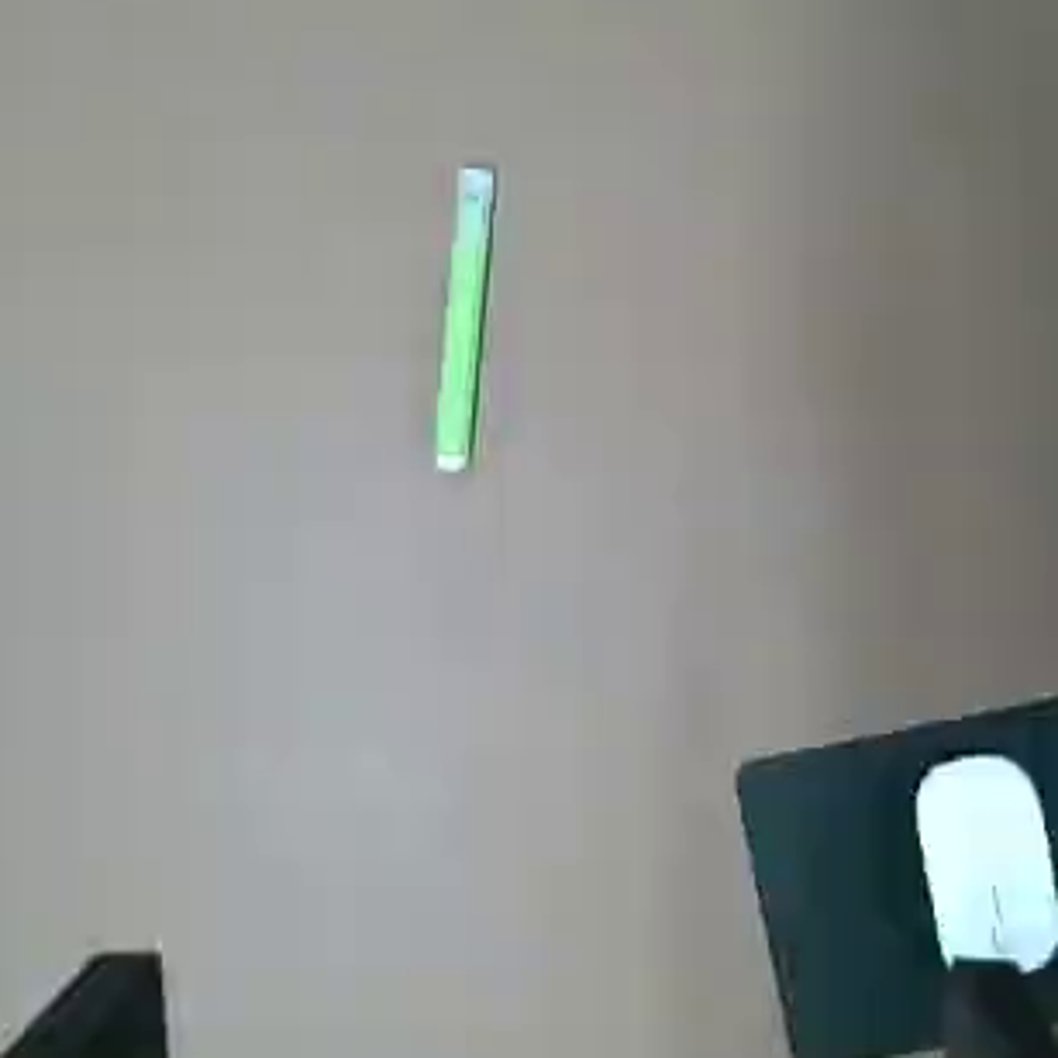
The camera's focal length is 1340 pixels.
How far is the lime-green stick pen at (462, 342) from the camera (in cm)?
59.4
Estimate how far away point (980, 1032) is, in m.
0.124
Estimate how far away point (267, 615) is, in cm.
62.4
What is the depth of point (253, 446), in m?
0.612
